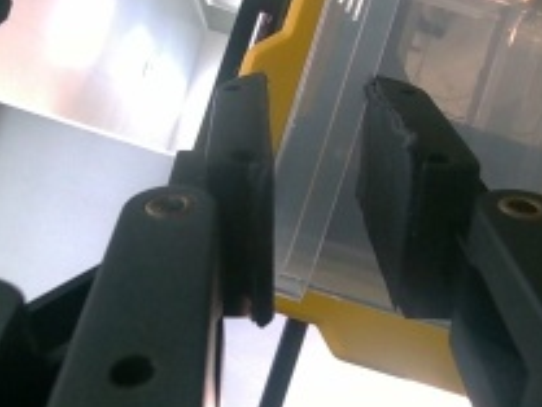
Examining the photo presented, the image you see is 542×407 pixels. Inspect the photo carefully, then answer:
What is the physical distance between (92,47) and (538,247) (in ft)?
6.57

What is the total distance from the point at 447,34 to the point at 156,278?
13.1 centimetres

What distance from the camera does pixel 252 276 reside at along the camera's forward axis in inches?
3.54

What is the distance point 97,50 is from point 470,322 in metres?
2.00

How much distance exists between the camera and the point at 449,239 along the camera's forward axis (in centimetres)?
9.0

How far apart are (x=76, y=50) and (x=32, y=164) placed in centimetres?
50.9

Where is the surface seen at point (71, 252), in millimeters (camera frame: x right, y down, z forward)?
(-541, 132, 1539)

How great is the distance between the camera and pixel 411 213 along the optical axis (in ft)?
0.29

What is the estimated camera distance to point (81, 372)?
54 mm

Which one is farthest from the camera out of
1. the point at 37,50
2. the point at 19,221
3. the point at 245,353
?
the point at 37,50

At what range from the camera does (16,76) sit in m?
1.76

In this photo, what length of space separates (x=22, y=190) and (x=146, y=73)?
2.127 ft

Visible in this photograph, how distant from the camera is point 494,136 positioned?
0.17 m

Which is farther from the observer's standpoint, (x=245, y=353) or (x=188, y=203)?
(x=245, y=353)

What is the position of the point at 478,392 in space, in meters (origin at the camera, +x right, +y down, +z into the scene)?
(0.030, 0.027, 0.081)

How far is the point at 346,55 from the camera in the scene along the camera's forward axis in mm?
129

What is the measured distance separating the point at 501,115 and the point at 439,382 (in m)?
0.08

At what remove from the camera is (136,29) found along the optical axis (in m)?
1.97

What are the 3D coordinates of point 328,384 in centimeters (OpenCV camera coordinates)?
(11.8, 37.2, 117.6)

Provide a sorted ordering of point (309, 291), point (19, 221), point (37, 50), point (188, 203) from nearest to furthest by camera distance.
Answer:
point (188, 203) → point (309, 291) → point (19, 221) → point (37, 50)

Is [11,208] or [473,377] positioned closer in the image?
[473,377]

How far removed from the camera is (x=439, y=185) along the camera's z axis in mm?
86

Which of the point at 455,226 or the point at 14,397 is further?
the point at 455,226
